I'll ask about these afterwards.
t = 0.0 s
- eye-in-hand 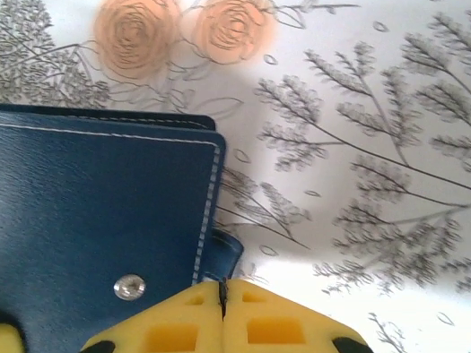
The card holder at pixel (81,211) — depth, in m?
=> Roughly 0.095 m.
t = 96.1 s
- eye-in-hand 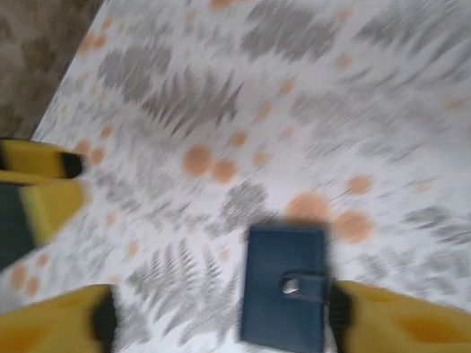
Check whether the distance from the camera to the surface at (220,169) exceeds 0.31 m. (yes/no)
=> Yes
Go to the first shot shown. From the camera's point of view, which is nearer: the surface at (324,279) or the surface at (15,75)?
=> It looks like the surface at (324,279) is nearer.
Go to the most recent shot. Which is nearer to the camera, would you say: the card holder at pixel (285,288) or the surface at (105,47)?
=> the card holder at pixel (285,288)
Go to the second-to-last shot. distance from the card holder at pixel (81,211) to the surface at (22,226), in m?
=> About 0.016 m apart.
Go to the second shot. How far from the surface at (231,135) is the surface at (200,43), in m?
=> ~0.154 m
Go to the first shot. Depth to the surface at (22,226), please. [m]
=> Around 0.093 m.
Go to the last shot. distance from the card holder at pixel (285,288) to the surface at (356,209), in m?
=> Approximately 0.094 m.
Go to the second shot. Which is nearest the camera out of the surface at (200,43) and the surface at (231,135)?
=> Pretty sure it's the surface at (231,135).
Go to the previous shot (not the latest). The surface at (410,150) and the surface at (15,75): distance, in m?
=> I'd say 0.174 m.
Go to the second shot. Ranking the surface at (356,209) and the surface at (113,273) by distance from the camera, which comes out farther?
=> It would be the surface at (113,273).
